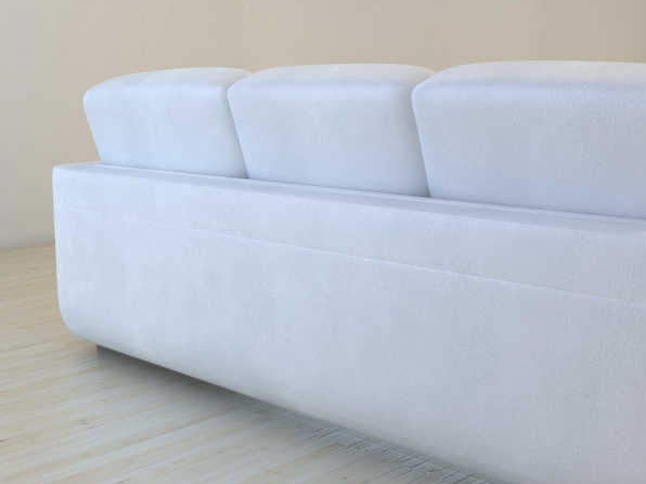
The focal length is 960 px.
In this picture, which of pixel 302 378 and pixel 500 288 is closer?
pixel 500 288

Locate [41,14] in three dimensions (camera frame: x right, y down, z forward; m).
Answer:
(-1.39, -1.12, 4.66)

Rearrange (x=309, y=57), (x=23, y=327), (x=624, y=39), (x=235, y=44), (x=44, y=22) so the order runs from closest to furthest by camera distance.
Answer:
(x=23, y=327) < (x=44, y=22) < (x=235, y=44) < (x=309, y=57) < (x=624, y=39)

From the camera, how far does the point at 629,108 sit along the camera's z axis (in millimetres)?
1649

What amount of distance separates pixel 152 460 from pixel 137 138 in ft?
3.20

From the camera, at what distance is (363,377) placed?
6.74ft

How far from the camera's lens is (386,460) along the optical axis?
212 cm

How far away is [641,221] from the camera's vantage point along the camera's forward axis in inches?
67.1

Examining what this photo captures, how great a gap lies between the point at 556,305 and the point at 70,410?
1304 mm

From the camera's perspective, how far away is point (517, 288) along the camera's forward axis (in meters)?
1.76

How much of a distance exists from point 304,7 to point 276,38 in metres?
0.31

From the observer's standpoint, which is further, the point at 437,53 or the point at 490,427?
the point at 437,53

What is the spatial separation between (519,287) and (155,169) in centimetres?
128

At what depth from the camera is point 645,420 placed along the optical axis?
1626 millimetres

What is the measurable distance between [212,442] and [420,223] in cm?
74

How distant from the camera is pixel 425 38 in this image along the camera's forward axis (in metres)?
6.88

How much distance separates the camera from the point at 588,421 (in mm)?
1700

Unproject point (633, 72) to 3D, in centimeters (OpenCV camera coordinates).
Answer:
(54, -30, 170)

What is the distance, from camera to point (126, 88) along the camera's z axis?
8.66 feet

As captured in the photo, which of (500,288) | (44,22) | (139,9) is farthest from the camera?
(139,9)

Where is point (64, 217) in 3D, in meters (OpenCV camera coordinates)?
(-0.76, -0.07, 2.80)

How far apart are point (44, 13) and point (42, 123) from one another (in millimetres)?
544

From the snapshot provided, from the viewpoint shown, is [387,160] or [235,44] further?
[235,44]
